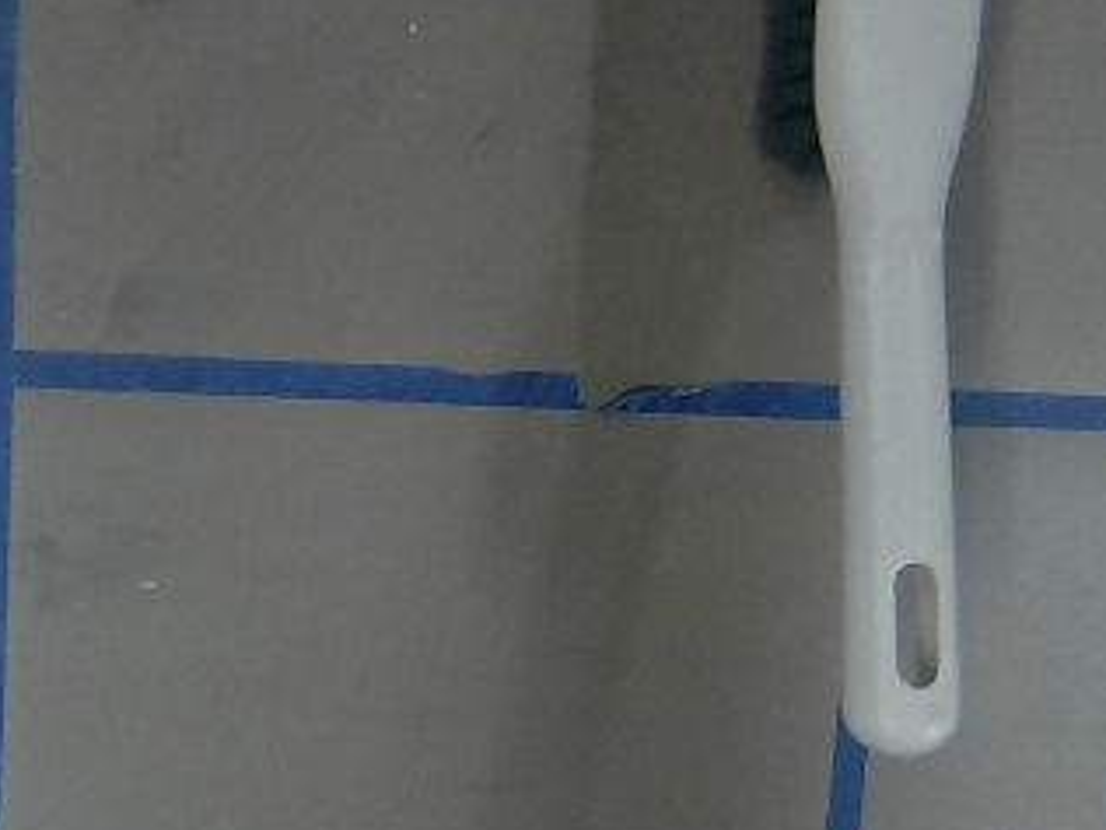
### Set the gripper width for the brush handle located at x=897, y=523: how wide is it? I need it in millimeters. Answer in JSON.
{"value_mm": 23}

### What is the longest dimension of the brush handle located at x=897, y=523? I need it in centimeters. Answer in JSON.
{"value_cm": 12.0}

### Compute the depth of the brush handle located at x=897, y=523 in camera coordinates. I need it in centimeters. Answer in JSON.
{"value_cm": 36.0}

